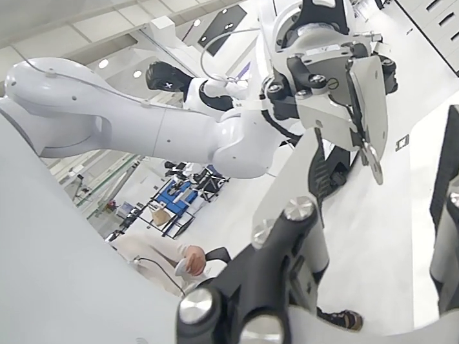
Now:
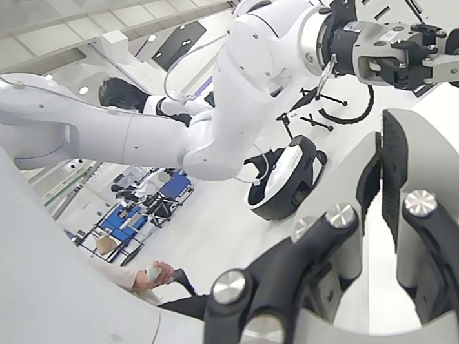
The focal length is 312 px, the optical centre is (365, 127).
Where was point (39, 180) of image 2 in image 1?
[98, 159]
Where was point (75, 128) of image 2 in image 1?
[107, 121]
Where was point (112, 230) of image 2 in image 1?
[166, 204]
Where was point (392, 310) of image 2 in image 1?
hidden
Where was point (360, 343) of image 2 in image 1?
on the gripper
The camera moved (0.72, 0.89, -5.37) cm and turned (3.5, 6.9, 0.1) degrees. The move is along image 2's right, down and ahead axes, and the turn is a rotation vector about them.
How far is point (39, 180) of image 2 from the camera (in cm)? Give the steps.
Match in image 1: (98, 159)
Lens distortion: too large to triangulate
Estimated depth ≈ 487.0 cm
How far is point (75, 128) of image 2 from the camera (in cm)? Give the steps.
Match in image 1: (107, 121)
Lens distortion: too large to triangulate
Estimated depth ≈ 44.5 cm
